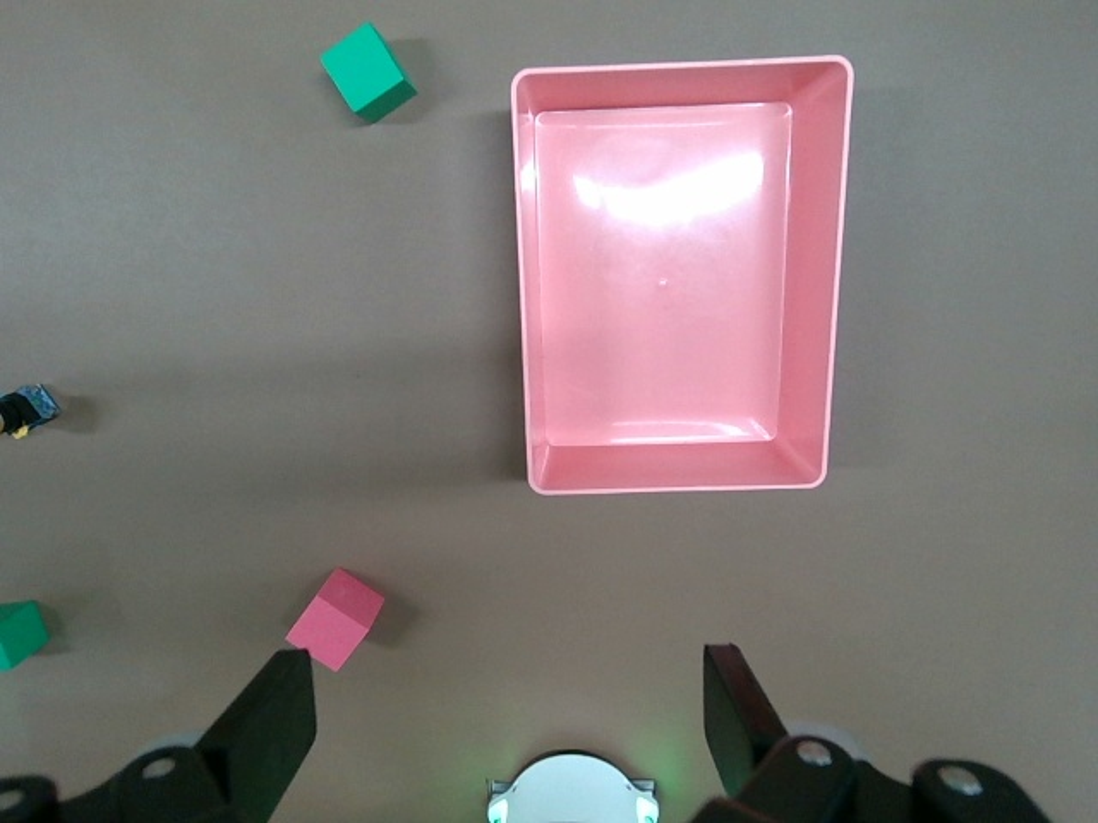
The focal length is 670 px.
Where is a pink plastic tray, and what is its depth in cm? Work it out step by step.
Pixel: (680, 187)
Edges: (681, 64), (699, 487)
Span in pixels = sqrt((699 - 681)^2 + (487 - 64)^2) = 423 px
Physical span: about 32.4 cm
Distance = focal length * physical span / span in pixels = 670 * 32.4 / 423 = 51.3 cm
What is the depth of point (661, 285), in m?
0.59
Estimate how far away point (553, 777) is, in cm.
70.1
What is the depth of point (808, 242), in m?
0.54
